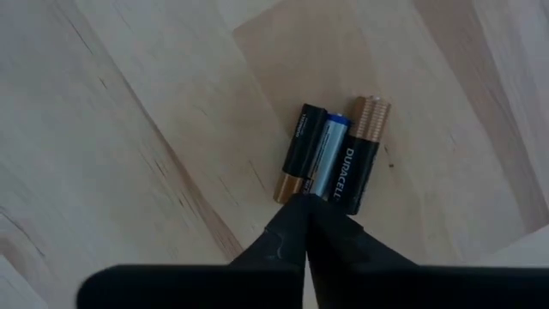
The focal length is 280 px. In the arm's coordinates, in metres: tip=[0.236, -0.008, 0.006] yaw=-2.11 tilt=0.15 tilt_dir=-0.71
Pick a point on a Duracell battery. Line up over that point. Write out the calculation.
Duracell battery: pixel (310, 127)
Where the gripper would land: (299, 189)
Error right in the picture ≈ 0.003 m
Error up in the picture ≈ 0.028 m
Picture right, in the arm's axes = (cos(yaw), sin(yaw)) = (cos(-2.11), sin(-2.11)) = (-0.513, -0.858)
Picture up, in the arm's axes = (-sin(yaw), cos(yaw)) = (0.858, -0.513)
Move = error right × picture right + error up × picture up = 0.003 × (-0.513, -0.858) + 0.028 × (0.858, -0.513) = (0.022, -0.017) m
Goal = tip + move = (0.236, -0.008) + (0.022, -0.017) = (0.258, -0.025) m
Length of the move = √(0.022² + (-0.017)²) = 0.028 m
Lined up to begin with (within 0.02 m)? 0.028 ≥ 0.02, so no
